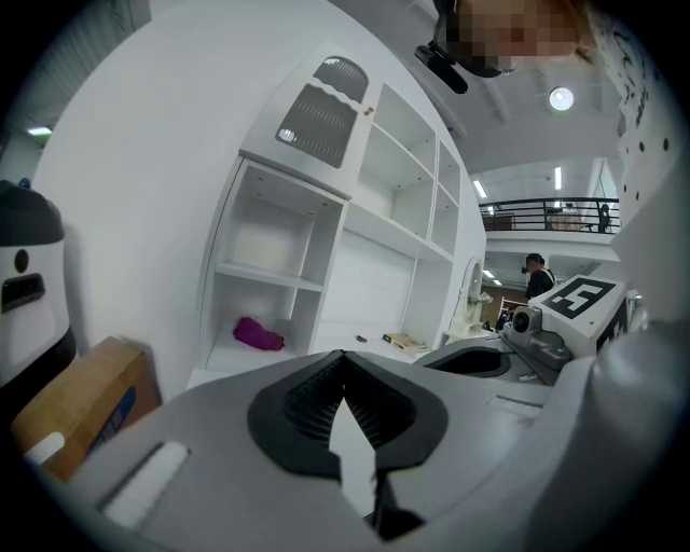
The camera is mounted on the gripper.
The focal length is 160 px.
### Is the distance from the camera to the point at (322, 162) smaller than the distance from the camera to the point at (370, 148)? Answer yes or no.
yes

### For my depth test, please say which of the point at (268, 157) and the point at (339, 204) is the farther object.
the point at (339, 204)

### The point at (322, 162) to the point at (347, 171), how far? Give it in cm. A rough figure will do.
7 cm

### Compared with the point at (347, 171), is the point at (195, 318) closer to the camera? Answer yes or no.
yes

